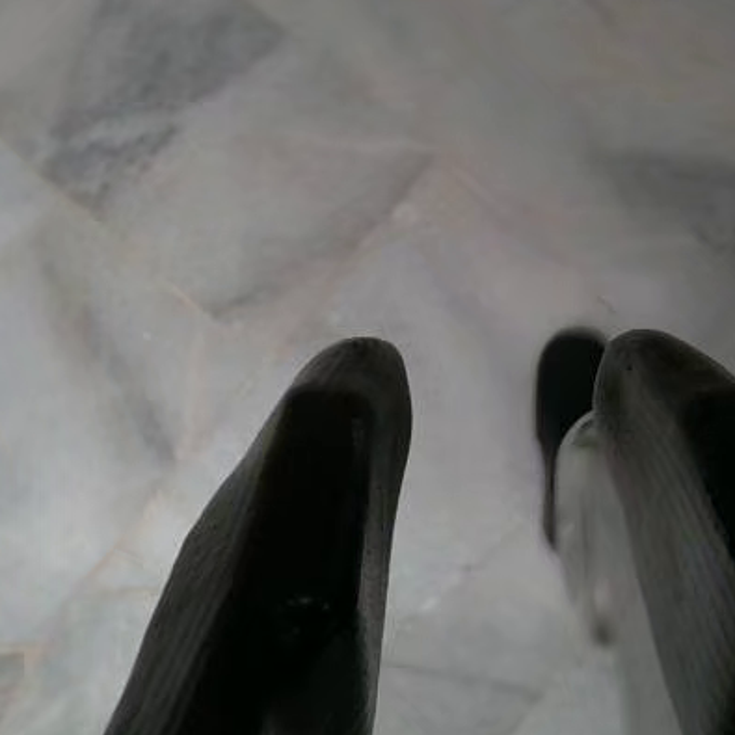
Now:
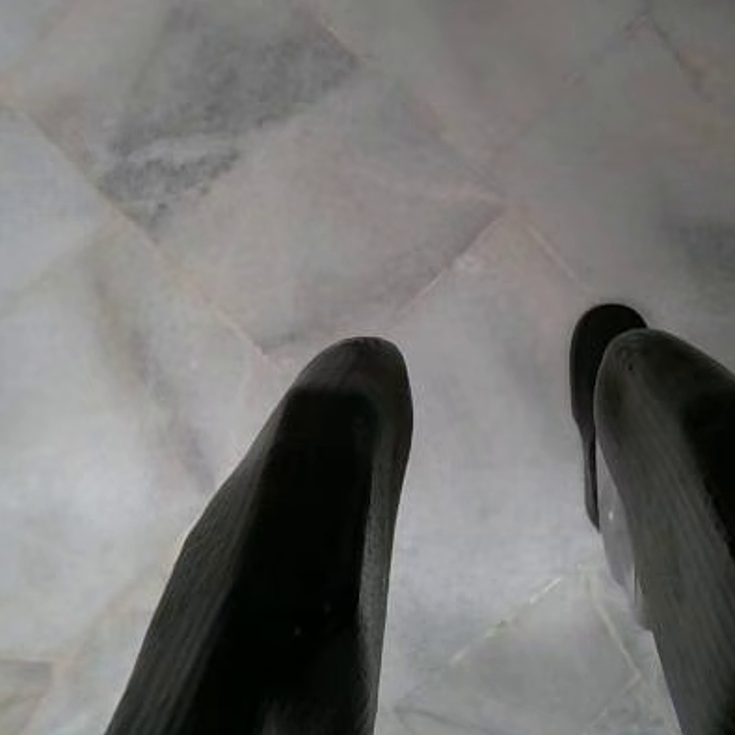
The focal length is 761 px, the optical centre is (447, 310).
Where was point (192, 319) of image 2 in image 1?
[141, 292]
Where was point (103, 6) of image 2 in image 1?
[36, 0]
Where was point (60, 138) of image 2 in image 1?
[2, 130]
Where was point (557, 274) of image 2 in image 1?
[491, 215]
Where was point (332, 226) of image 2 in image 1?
[270, 189]
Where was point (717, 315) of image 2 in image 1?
[649, 240]
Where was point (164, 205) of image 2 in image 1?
[107, 185]
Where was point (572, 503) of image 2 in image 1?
[523, 440]
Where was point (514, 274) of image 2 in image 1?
[450, 219]
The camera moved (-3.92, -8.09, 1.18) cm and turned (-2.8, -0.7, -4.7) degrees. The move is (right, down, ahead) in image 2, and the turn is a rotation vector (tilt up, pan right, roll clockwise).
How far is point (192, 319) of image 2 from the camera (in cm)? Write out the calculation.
In image 1: (141, 292)
Lens distortion: small
With the camera's turn undone = (141, 292) rotated by (2.8, 0.7, 4.7) degrees = (155, 230)
Parallax in y = 230 - 319 = -89 px
Pixels from centre = 230 - 310 = -80 px
Depth = (focal length * move down - pixels from centre * move ahead) / parallax = (761 * (-8.09) - (-80) * 1.18) / (-89) = (-6156.49 - (-94.4)) / (-89) = -6062.09 / (-89) = 68.1 cm
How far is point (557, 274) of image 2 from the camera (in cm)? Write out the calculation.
In image 1: (491, 215)
Lens distortion: small
With the camera's turn undone = (491, 215) rotated by (2.8, 0.7, 4.7) degrees = (510, 181)
Parallax in y = 181 - 274 = -93 px
Pixels from centre = 181 - 310 = -129 px
Depth = (focal length * move down - pixels from centre * move ahead) / parallax = (761 * (-8.09) - (-129) * 1.18) / (-93) = (-6156.49 - (-152.22)) / (-93) = -6004.27 / (-93) = 64.6 cm
